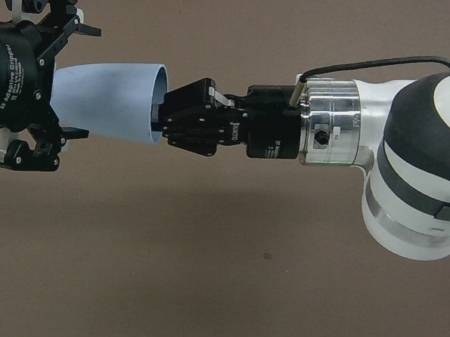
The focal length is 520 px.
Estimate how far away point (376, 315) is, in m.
0.83
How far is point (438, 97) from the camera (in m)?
0.37
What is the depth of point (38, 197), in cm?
84.4
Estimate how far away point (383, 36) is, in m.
0.87
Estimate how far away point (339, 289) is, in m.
0.84
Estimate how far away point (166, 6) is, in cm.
87.6
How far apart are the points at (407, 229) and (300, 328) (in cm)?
45.5
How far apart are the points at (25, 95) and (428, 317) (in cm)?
77.1
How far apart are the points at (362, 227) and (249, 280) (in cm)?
20.5
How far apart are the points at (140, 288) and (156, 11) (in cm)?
46.2
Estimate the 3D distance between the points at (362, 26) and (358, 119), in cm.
45.5
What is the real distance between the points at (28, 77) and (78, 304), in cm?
57.0
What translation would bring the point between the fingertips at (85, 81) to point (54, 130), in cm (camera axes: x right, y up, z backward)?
-1.7, -4.5, 4.9
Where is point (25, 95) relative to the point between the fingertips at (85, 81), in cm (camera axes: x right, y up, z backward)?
-1.9, -2.3, 12.2
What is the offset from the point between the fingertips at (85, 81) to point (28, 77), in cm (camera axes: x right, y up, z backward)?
-1.6, -1.1, 12.5
